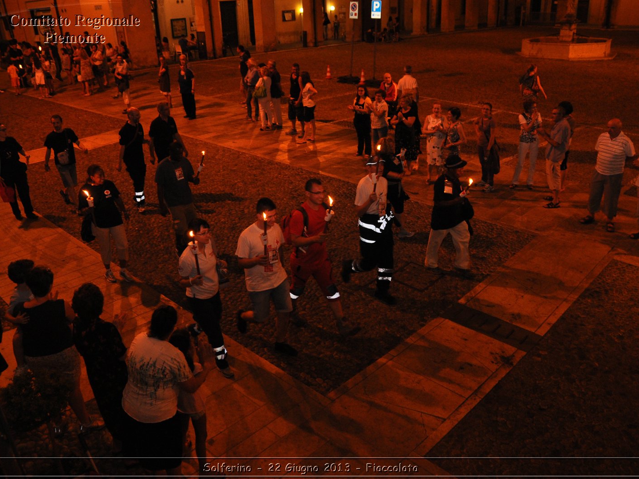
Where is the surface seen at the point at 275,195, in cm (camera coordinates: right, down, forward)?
(-89, -89, 1127)

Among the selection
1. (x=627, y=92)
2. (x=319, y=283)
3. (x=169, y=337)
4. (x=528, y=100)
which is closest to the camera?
(x=169, y=337)

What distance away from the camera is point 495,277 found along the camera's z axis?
26.5 feet

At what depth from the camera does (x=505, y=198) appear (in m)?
10.8

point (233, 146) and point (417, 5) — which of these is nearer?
point (233, 146)

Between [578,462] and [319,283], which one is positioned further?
[319,283]

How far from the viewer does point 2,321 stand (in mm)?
7486

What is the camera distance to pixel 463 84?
71.1 feet

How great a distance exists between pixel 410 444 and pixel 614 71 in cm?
2367

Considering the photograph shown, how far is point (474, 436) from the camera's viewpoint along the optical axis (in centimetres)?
527

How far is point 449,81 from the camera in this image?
22531 millimetres

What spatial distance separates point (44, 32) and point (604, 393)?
37.7 meters

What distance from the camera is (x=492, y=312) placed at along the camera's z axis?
23.8 feet

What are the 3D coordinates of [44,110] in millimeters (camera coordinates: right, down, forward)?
(-10387, -4877, 20837)

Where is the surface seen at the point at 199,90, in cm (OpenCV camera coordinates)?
(-495, -618, 2292)

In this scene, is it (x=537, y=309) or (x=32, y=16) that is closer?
(x=537, y=309)

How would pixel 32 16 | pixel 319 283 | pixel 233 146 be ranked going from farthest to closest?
pixel 32 16 → pixel 233 146 → pixel 319 283

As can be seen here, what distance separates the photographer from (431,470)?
16.2ft

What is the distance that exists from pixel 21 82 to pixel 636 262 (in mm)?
27612

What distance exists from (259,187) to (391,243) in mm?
5240

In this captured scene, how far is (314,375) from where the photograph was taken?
20.2 feet

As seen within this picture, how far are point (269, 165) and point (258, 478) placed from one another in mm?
9245

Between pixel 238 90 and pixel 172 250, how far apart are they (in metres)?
14.5
